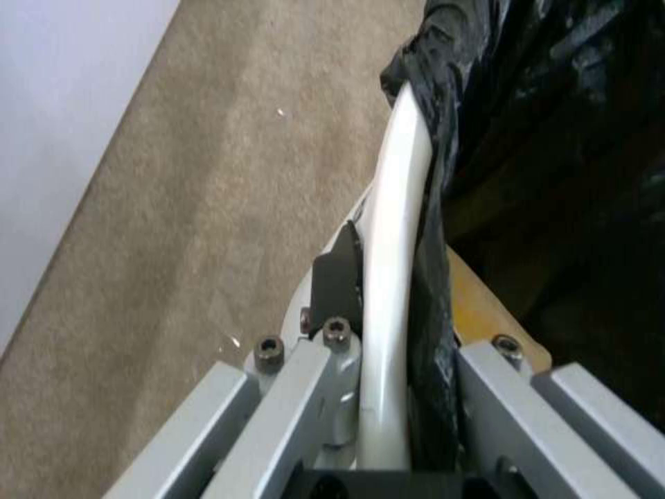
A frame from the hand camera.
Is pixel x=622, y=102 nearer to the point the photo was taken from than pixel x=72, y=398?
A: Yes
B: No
A
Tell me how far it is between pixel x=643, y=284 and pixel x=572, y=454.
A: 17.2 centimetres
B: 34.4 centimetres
A
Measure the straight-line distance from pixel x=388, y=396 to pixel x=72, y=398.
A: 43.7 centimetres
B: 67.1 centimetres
A
